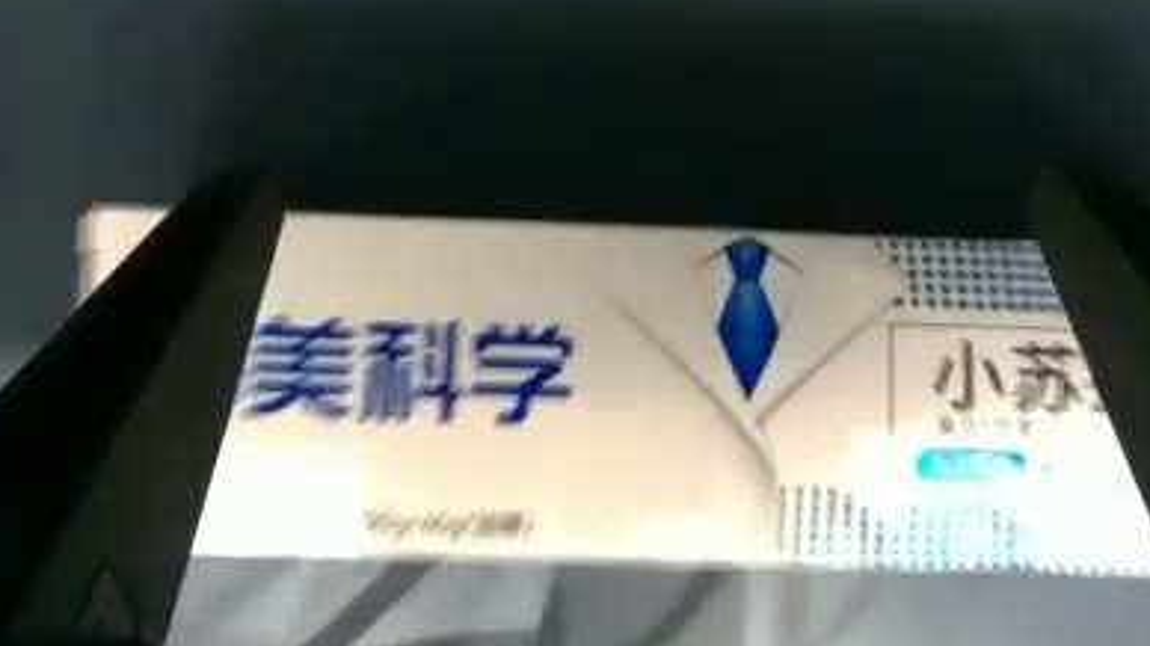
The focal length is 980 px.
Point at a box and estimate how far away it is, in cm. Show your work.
Position in the image: (561, 392)
Edges: (680, 563), (687, 228)
Size in the image = √((687 − 680)² + (563 − 228)²) = 335 px
True size ≈ 5.4 cm
Distance from the camera = focal length × true size / size in the image = 980 × 5.4 / 335 = 15.8 cm
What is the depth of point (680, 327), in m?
0.16
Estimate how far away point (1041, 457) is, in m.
0.16
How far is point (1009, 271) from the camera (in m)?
0.17
